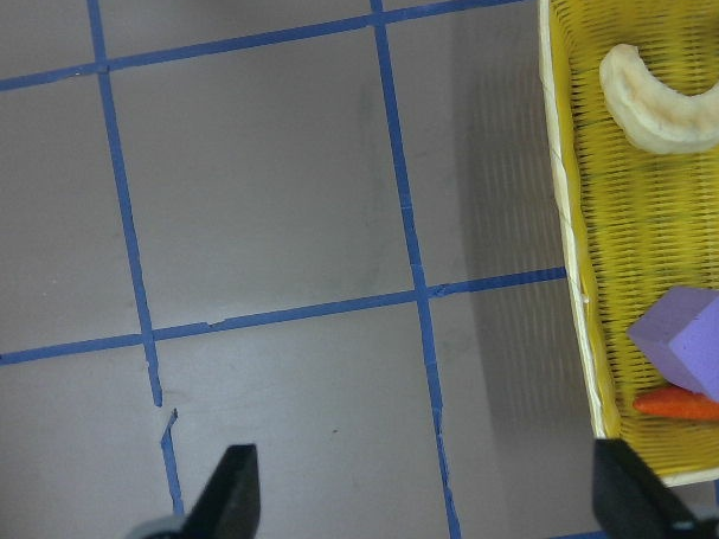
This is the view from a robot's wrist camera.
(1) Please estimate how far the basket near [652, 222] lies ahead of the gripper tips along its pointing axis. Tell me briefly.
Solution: The basket: 31.3 centimetres.
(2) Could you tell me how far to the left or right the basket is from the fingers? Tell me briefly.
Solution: From here, 21.3 centimetres to the right.
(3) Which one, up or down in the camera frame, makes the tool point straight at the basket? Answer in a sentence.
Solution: Shift up.
